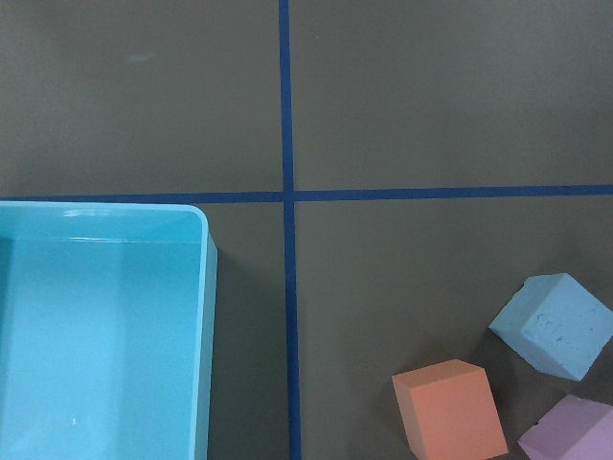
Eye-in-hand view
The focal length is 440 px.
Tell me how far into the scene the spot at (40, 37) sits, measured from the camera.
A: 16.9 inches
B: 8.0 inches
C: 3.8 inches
A

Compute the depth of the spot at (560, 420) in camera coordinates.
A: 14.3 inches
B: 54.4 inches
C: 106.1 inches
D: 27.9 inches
A

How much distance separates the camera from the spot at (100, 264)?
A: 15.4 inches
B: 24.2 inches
A

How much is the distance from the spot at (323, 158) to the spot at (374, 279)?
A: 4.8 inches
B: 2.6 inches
A

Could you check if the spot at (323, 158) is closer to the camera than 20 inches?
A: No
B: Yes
B

